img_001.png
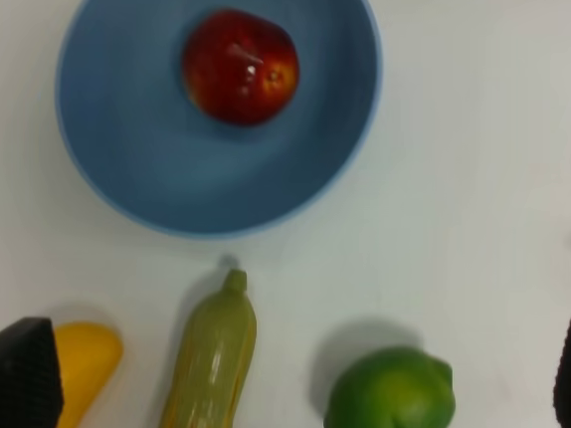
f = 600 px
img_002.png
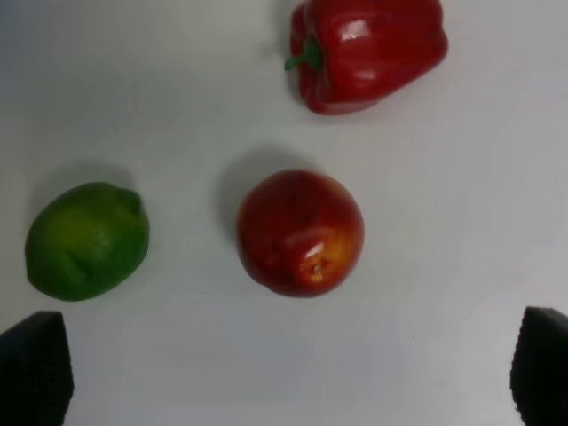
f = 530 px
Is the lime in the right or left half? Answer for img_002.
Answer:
left
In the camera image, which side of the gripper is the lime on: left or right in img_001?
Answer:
right
